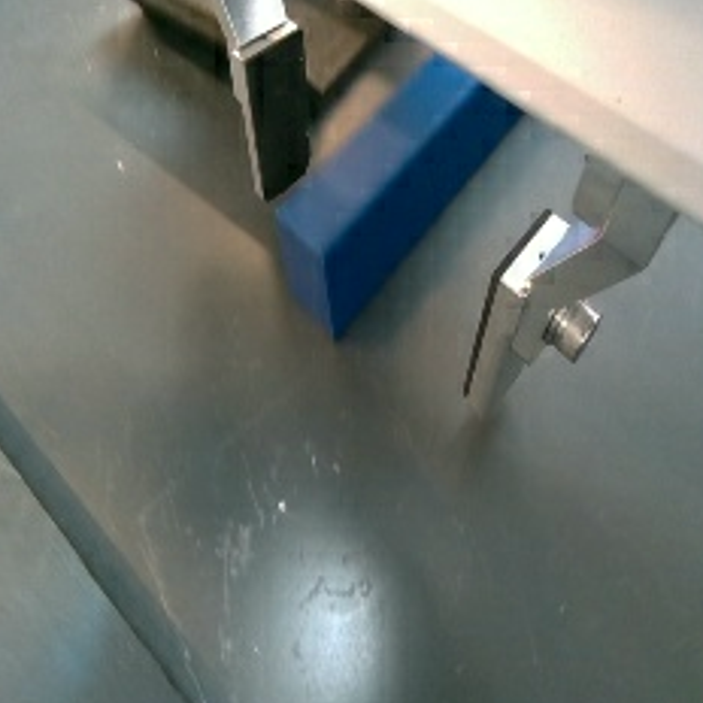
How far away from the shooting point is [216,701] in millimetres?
115

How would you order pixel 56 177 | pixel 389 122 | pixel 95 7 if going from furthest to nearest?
pixel 95 7
pixel 56 177
pixel 389 122

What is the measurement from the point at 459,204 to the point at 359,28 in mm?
85

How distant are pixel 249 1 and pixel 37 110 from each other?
0.14 meters

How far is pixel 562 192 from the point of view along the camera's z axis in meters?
0.17

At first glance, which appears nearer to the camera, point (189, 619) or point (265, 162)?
point (189, 619)

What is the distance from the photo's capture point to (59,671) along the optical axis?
103mm

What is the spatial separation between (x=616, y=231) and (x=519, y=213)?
8.7 cm

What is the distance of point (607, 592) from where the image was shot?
119 mm

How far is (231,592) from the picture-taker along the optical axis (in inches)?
4.95

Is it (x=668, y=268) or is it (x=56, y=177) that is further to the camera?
(x=56, y=177)

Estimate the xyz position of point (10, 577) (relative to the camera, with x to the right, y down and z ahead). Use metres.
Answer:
(-0.082, 0.041, 0.112)

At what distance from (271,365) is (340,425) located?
0.03 meters

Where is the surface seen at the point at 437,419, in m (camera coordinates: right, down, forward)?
(0.026, 0.015, 0.142)

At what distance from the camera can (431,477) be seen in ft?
0.44

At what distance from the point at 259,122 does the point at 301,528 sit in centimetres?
9.8

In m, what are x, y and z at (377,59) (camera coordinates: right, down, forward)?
(0.012, -0.099, 0.214)

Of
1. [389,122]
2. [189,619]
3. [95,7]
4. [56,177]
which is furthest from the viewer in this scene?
[95,7]

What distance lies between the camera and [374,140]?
14.4 centimetres

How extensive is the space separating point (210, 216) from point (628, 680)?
0.17 meters

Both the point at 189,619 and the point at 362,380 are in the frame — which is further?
the point at 362,380

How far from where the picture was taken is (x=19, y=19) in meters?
0.25

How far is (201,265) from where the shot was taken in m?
0.17
